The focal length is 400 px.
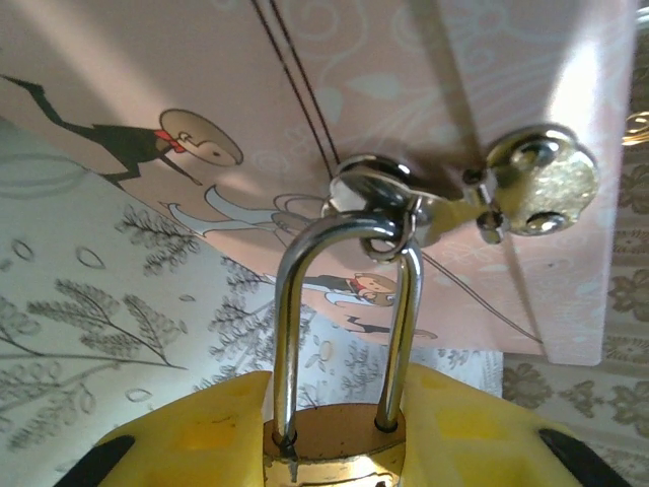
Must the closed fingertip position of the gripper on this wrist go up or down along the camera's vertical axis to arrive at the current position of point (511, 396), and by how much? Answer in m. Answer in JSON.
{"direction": "down", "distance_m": 0.184}

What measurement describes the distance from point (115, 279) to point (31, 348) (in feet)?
0.07

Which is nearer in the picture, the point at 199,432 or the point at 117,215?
the point at 199,432

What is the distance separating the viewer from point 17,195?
0.258 ft

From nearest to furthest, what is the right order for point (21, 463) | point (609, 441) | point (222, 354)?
1. point (21, 463)
2. point (222, 354)
3. point (609, 441)

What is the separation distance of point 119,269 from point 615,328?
608 mm

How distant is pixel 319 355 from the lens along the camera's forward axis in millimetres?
169

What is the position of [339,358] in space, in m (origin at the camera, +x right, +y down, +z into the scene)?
(0.005, 0.053, 0.182)

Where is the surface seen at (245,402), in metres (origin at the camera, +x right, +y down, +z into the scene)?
(-0.016, 0.030, 0.075)

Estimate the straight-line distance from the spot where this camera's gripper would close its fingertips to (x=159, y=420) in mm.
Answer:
40

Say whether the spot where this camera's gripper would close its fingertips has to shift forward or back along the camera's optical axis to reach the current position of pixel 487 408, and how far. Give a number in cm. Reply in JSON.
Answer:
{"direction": "back", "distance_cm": 2.3}

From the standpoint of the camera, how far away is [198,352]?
0.12 meters

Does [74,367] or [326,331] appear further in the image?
[326,331]

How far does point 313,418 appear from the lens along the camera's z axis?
0.08 metres

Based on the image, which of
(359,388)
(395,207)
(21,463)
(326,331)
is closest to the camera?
(395,207)

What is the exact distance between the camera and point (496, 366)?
1.628 ft

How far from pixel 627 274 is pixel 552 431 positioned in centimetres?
58.1

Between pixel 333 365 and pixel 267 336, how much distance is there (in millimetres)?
49

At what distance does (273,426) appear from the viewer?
73mm

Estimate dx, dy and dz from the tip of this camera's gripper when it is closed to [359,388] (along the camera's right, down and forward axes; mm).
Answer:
(14, 38, 104)

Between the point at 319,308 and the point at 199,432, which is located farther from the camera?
the point at 319,308

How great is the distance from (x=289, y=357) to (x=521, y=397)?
59.7 centimetres

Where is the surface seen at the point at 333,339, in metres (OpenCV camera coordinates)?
(0.002, 0.043, 0.178)

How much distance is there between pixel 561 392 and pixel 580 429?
0.05 metres

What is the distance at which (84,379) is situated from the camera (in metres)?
0.09

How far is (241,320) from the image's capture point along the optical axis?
13.1 cm

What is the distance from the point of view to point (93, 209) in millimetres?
91
